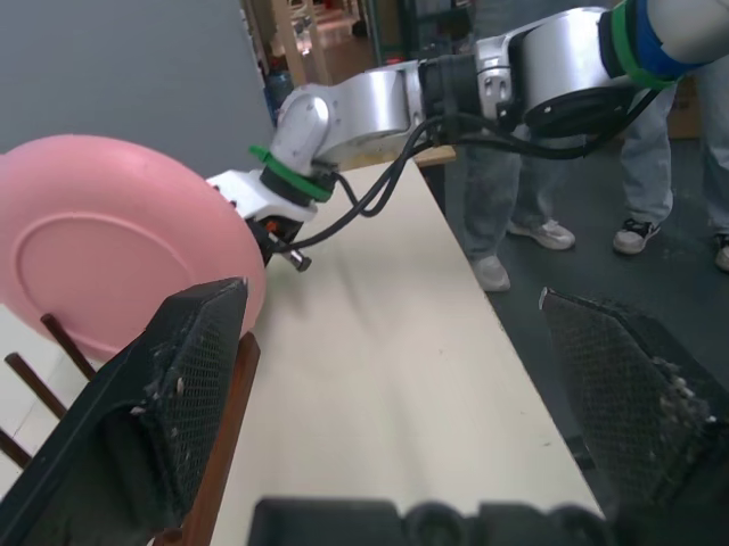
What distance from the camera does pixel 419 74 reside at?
1.006 feet

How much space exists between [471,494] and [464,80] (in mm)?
257

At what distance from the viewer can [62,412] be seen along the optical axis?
0.270 metres

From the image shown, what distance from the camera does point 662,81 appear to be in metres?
0.257

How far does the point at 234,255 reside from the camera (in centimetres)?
27.3

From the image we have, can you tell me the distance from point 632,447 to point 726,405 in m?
0.016

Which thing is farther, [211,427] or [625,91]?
[625,91]

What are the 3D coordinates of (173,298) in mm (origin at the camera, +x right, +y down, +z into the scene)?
(-34, 4, 81)

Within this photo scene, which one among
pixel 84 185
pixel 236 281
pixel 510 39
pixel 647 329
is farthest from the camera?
pixel 510 39

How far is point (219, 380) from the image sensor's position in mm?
84

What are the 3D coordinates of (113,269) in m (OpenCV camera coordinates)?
(-0.146, -0.003, 0.261)

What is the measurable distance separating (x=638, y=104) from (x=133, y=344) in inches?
13.19

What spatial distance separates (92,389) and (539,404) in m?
0.274

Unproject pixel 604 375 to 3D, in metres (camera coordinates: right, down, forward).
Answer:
(0.043, 0.018, 0.079)

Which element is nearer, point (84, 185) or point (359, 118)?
point (84, 185)

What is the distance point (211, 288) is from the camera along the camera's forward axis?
0.091m

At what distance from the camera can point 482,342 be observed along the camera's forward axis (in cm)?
33.3

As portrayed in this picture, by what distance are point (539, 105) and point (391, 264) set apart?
0.197 m

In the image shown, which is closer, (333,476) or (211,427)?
(211,427)

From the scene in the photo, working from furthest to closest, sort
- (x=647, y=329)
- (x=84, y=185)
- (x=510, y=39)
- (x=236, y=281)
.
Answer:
1. (x=510, y=39)
2. (x=84, y=185)
3. (x=236, y=281)
4. (x=647, y=329)

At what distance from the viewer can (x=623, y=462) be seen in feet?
0.243

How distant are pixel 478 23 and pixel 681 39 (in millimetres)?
820

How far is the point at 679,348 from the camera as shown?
70 millimetres
